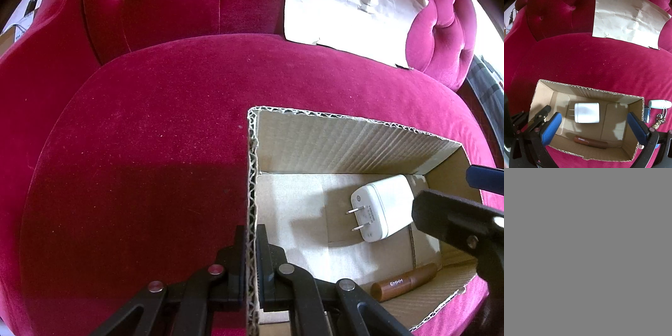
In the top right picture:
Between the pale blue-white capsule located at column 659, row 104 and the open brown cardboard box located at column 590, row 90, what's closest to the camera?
The nearer one is the open brown cardboard box.
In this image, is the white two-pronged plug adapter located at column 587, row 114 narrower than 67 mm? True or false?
true
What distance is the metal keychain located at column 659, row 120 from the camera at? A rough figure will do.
Close to 151 mm.
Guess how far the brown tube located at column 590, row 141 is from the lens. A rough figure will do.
Maybe 140 mm.
